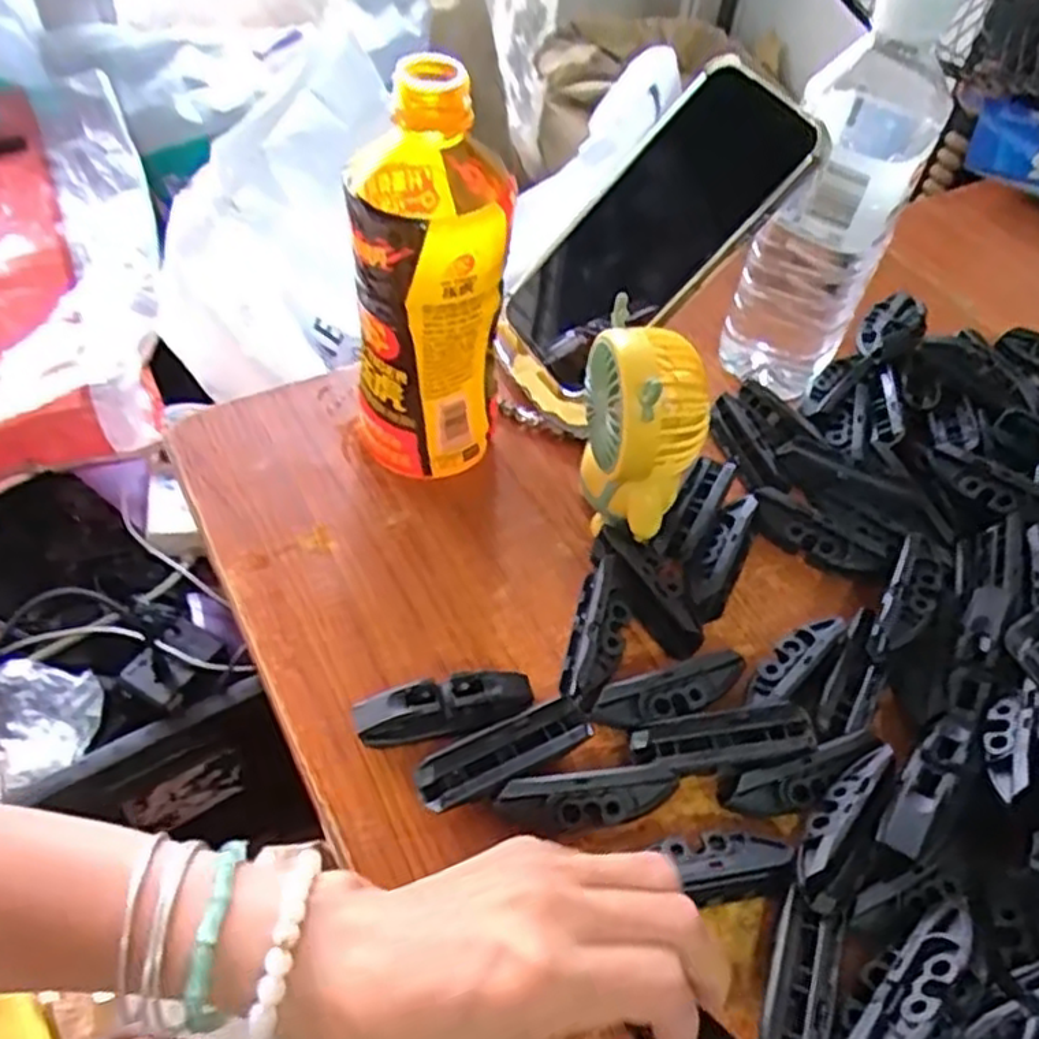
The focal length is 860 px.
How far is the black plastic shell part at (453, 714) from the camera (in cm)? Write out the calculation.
Edge pixels: (354, 725), (532, 690)
True size: about 7.5 cm
Size in the image = sqrt((532 - 354)^2 + (725 - 690)^2) = 181 px
Depth = focal length * true size / size in the image = 860 * 7.5 / 181 = 35.6 cm
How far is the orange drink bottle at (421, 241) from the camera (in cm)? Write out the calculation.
Edge pixels: (428, 52), (428, 479)
True size: about 19.5 cm
Size in the image = 479 - 52 = 427 px
Depth = focal length * true size / size in the image = 860 * 19.5 / 427 = 39.3 cm
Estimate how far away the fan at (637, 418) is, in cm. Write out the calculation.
Edge pixels: (647, 325), (637, 541)
True size: about 9.8 cm
Size in the image = sqrt((647 - 637)^2 + (541 - 325)^2) = 216 px
Depth = focal length * true size / size in the image = 860 * 9.8 / 216 = 39.0 cm
